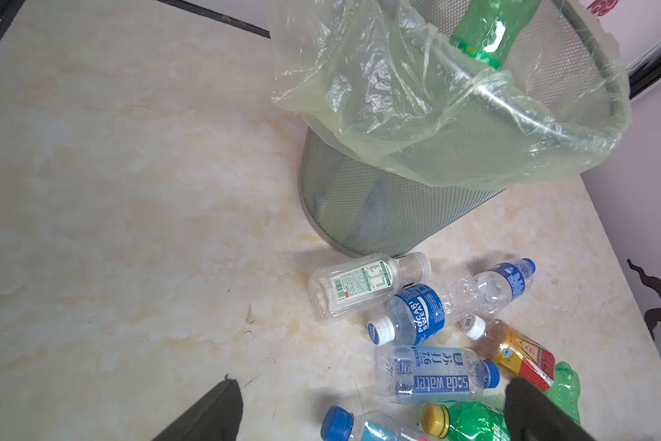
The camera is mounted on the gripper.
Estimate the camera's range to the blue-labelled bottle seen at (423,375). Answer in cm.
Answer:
31.1 centimetres
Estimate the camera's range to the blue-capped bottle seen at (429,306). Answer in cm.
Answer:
33.9 centimetres
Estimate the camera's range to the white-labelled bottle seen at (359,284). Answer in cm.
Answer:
32.0 centimetres
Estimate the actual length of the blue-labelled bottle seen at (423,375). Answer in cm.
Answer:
15.8 centimetres
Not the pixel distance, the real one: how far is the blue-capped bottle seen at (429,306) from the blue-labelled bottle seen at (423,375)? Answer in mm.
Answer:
71 millimetres
